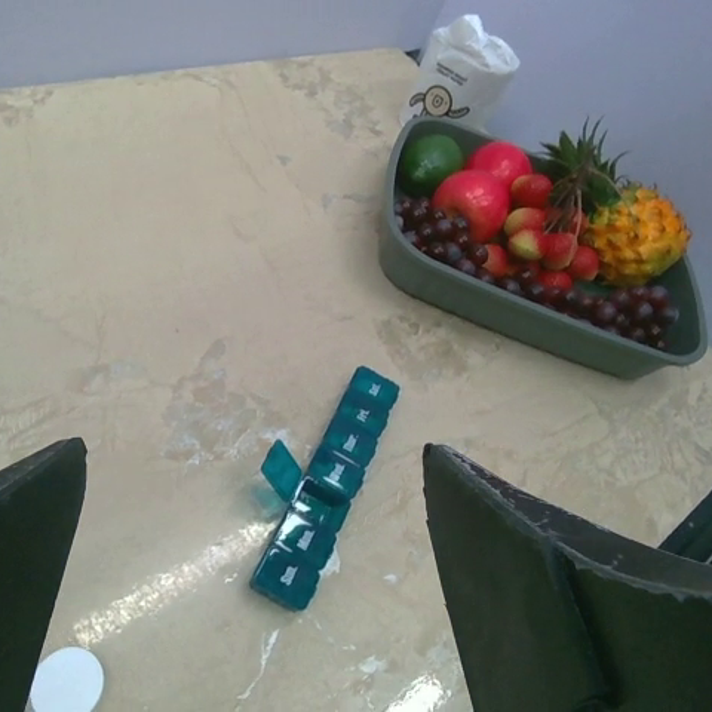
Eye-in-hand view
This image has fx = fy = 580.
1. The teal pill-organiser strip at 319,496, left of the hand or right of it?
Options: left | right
right
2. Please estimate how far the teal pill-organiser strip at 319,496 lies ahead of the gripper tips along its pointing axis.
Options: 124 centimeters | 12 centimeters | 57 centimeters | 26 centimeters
12 centimeters
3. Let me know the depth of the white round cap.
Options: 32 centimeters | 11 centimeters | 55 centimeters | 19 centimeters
32 centimeters
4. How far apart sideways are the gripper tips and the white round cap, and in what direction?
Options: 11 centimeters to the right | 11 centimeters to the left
11 centimeters to the left
